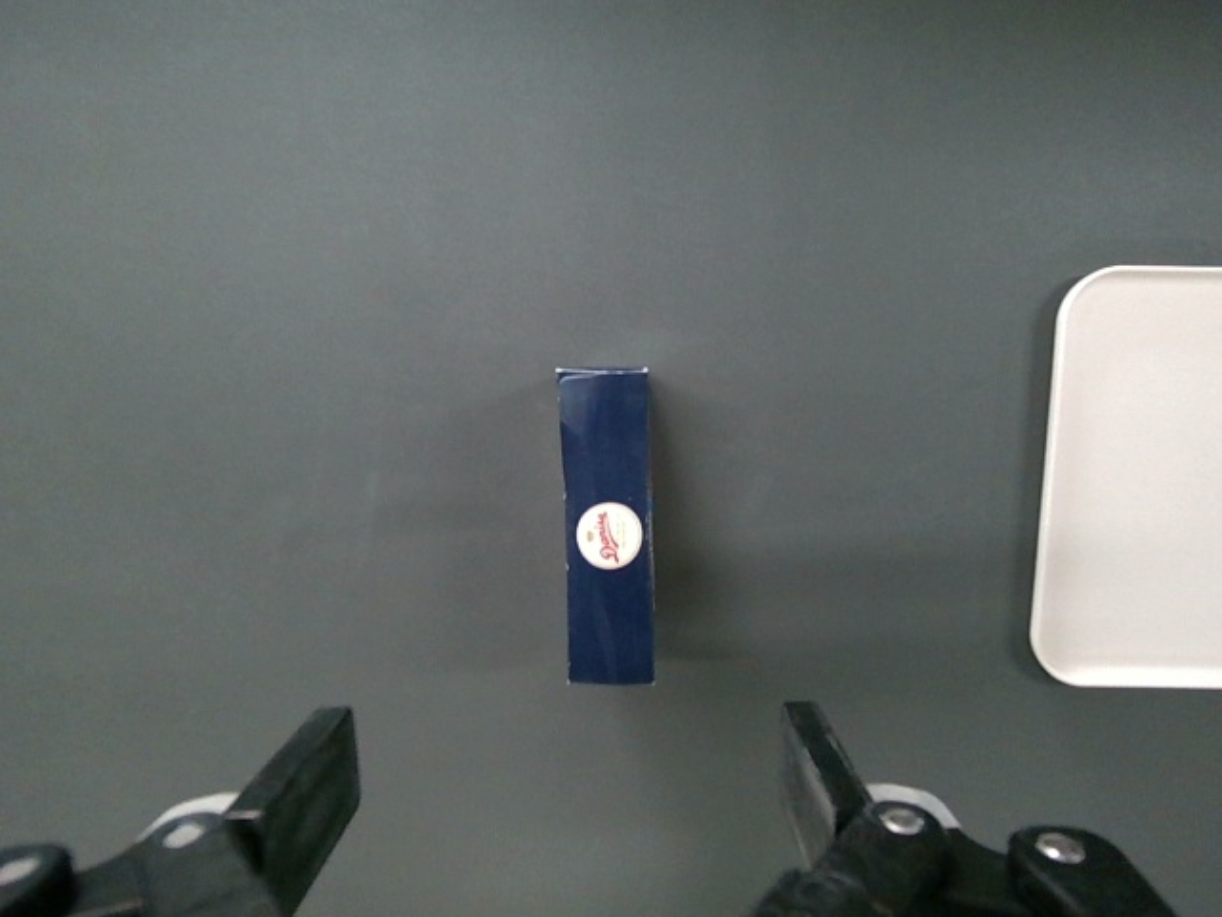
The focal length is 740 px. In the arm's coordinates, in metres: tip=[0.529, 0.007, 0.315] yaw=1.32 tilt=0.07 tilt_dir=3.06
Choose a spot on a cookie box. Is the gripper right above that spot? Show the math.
Cookie box: at (611, 553)
Spot straight below the gripper: (593, 537)
Error right in the picture ≈ 0.009 m
Error up in the picture ≈ -0.008 m
Picture right, in the arm's axes = (cos(yaw), sin(yaw)) = (cos(1.32), sin(1.32)) = (0.248, 0.969)
Picture up, in the arm's axes = (-sin(yaw), cos(yaw)) = (-0.969, 0.248)
Move = error right * picture right + error up * picture up = 0.009 * (0.248, 0.969) + (-0.008) * (-0.969, 0.248) = (0.010, 0.007) m
New position = tip + move = (0.529, 0.007) + (0.010, 0.007) = (0.539, 0.014) m
Length of the move = sqrt(0.010^2 + 0.007^2) = 0.012 m
Lined up (within 0.02 m)? 0.012 < 0.02, so yes
